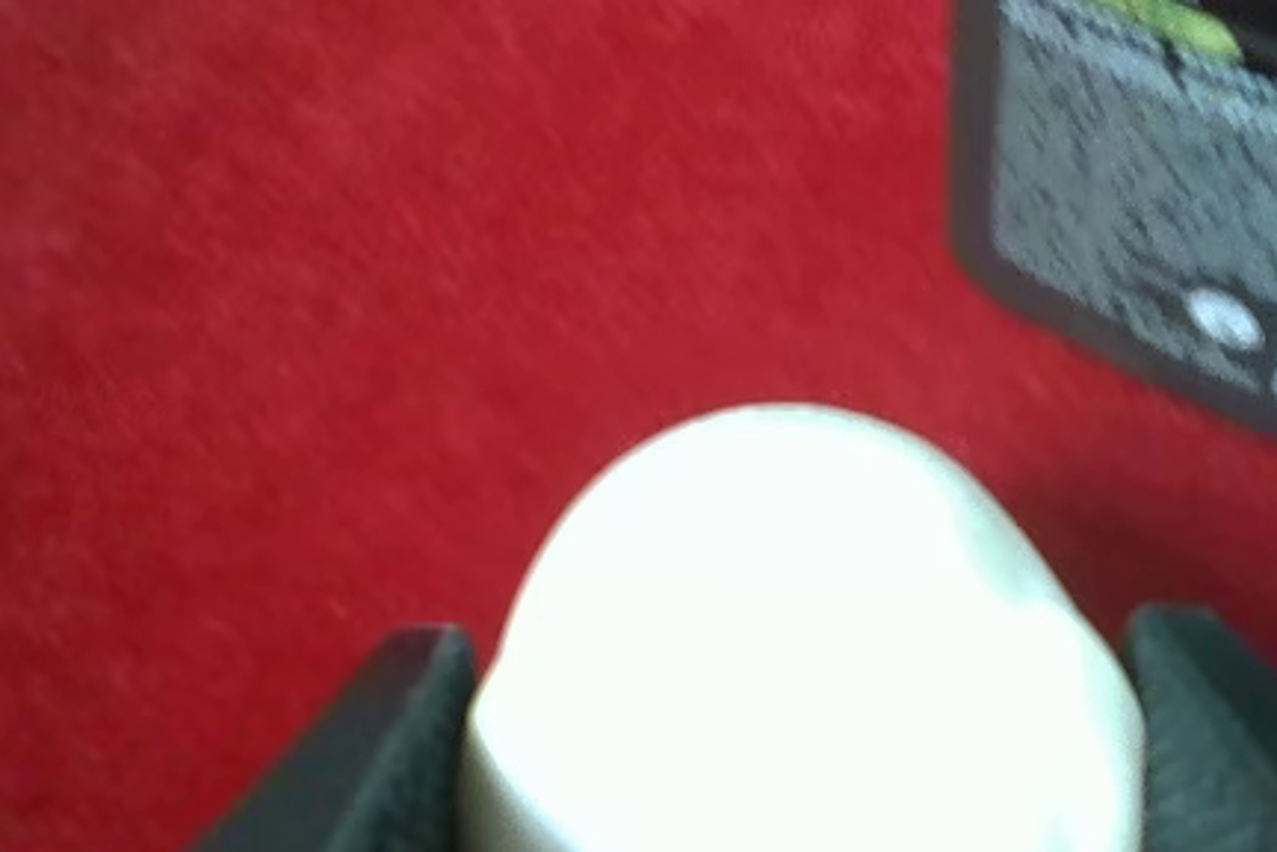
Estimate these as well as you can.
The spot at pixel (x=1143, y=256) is 2.6 cm above the work surface.
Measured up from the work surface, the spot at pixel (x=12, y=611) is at 0.0 cm.
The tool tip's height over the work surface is 7.2 cm.
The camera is 19.2 cm above the work surface.
